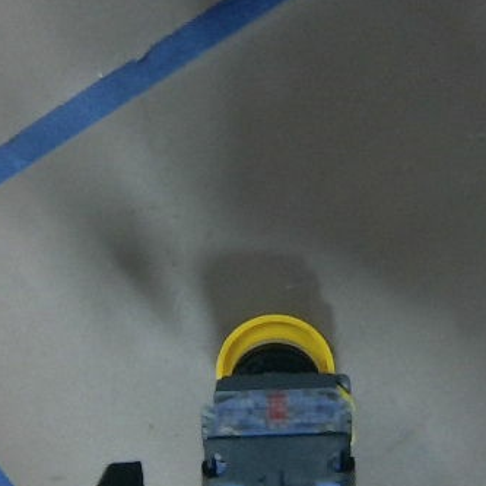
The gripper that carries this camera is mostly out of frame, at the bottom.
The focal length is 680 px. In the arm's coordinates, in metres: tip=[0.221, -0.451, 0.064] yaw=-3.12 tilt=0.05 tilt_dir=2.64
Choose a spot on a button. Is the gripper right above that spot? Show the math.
Button: pixel (275, 441)
Where the gripper would land: (345, 473)
Gap right in the picture ≈ -0.017 m
Gap up in the picture ≈ 0.009 m
Picture right, in the arm's axes = (cos(yaw), sin(yaw)) = (cos(-3.12), sin(-3.12)) = (-1.000, -0.022)
Picture up, in the arm's axes = (-sin(yaw), cos(yaw)) = (0.022, -1.000)
Move = gap right * picture right + gap up * picture up = -0.017 * (-1.000, -0.022) + 0.009 * (0.022, -1.000) = (0.017, -0.009) m
New position = tip + move = (0.221, -0.451) + (0.017, -0.009) = (0.238, -0.460) m
Distance to move = sqrt(0.017^2 + (-0.009)^2) = 0.019 m
Lined up (within 0.02 m)? 0.019 < 0.02, so yes
